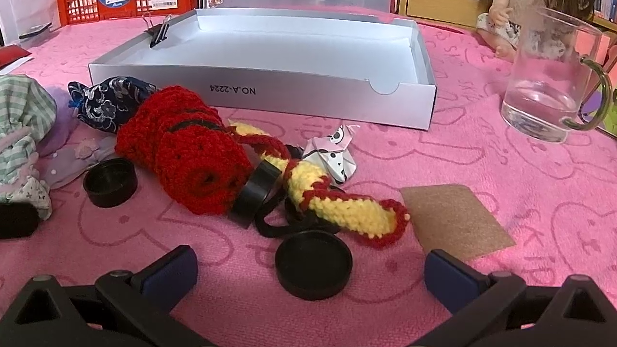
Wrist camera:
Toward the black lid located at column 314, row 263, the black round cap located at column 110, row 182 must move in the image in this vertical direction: down.
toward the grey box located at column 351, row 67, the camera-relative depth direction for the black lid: farther
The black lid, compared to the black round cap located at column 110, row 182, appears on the right side in the image.
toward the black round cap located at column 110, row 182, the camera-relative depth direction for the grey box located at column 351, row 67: closer
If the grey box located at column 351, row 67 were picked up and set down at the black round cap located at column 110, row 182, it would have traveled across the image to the left.
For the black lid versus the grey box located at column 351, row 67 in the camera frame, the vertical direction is down.
